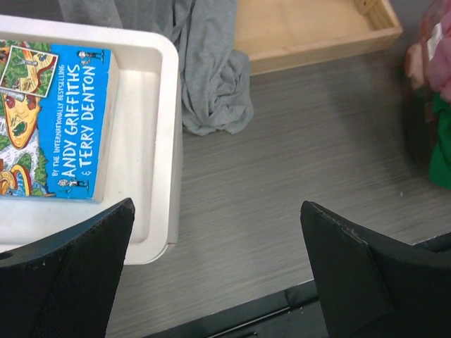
Depth of the white box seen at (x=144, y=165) from the viewer?
Answer:
The white box sits 24.1 centimeters from the camera.
In image terms, is the white box left of the end effector?
Answer:
Yes.
